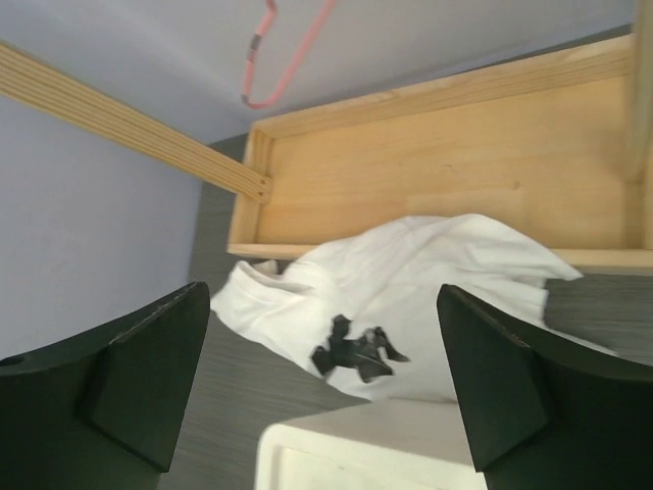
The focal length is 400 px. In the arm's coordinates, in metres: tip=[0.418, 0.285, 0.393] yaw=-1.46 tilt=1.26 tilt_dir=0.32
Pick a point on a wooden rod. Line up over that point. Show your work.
Wooden rod: at (31, 82)
Spot straight below the gripper: (509, 350)
Offset right in the picture ≈ -0.353 m
Offset up in the picture ≈ 0.254 m
Picture right, in the arm's axes = (cos(yaw), sin(yaw)) = (cos(-1.46), sin(-1.46)) = (0.111, -0.994)
Picture up, in the arm's axes = (-sin(yaw), cos(yaw)) = (0.994, 0.111)
Move = offset right * picture right + offset up * picture up = -0.353 * (0.111, -0.994) + 0.254 * (0.994, 0.111) = (0.213, 0.379) m
Target = tip + move = (0.418, 0.285) + (0.213, 0.379) = (0.631, 0.664) m
Distance to move = sqrt(0.213^2 + 0.379^2) = 0.435 m
Lined up before moving (within 0.02 m)? 0.435 >= 0.02, so no
